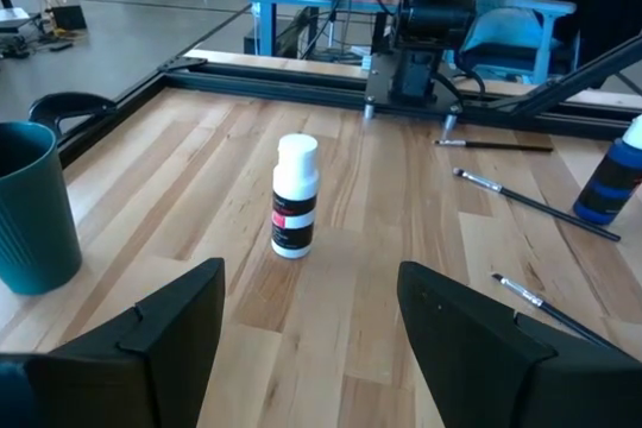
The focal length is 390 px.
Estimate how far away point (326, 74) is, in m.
0.603
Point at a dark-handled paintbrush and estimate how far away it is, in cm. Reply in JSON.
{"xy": [464, 174], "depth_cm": 41.7}
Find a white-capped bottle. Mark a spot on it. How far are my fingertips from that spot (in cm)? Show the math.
Where the fingertips would meet: pixel (313, 284), depth ≈ 11.0 cm
White-capped bottle: pixel (295, 171), depth ≈ 26.8 cm
Ahead = object depth - fingertip depth = 26.8 - 11.0 = 15.8 cm
Right of the fingertips ≈ 0.2 cm
Down from the fingertips ≈ -5.0 cm
Total distance = √(ahead² + right² + down²) = √(15.8² + 0.2² + (-5.0)²) = 16.6 cm
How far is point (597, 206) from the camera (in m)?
0.350
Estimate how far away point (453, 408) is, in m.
0.079
